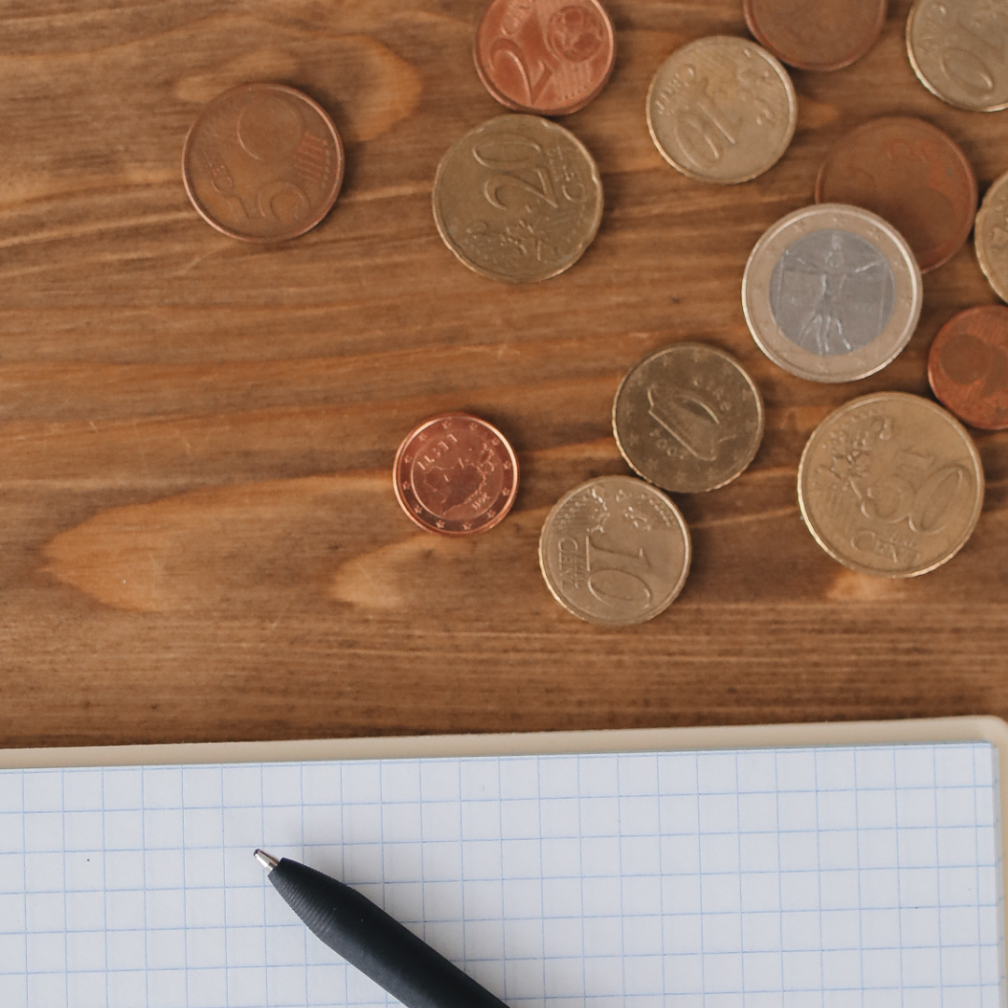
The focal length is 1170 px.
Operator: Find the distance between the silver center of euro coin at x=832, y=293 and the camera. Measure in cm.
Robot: 15.1 cm
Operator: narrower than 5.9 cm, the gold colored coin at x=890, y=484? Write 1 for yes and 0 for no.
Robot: 1
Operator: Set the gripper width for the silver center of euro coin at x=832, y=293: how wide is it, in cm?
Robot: 1.6 cm
